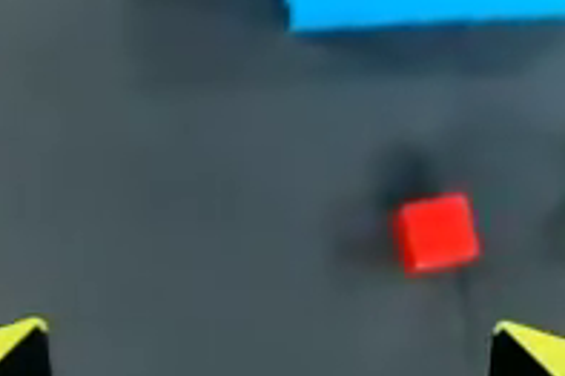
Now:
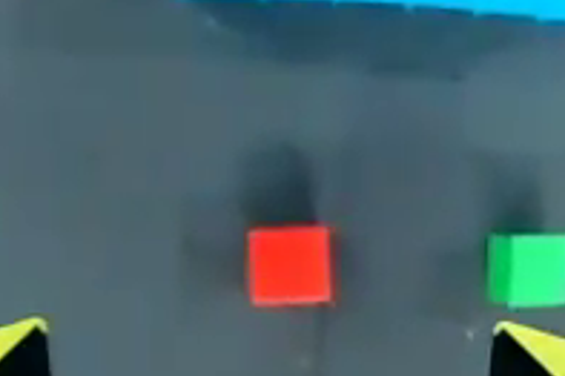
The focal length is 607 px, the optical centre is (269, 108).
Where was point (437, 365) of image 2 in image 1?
[564, 310]
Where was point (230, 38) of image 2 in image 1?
[338, 63]
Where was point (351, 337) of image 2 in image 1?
[490, 299]
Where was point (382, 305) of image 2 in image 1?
[510, 266]
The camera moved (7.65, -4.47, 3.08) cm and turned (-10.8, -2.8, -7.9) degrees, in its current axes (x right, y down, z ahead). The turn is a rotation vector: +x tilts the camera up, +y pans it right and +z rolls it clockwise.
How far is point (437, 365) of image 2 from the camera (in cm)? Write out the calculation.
Same point in image 1: (564, 310)
Lens distortion: too large to triangulate
Depth ≈ 25.2 cm
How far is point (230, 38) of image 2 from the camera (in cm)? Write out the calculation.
Same point in image 1: (338, 63)
Lens distortion: small
With the camera's turn undone = (338, 63) rotated by (10.8, 2.8, 7.9) degrees = (385, -43)
Shift in x = 385 − 230 = 155 px
Pixels from centre = 385 − 269 = 116 px
Depth = (focal length × move right − pixels from centre × move ahead) / shift = (607 × 7.65 − 116 × 3.08) / 155 = (4643.55 − 357.28) / 155 = 4286.27 / 155 = 27.7 cm
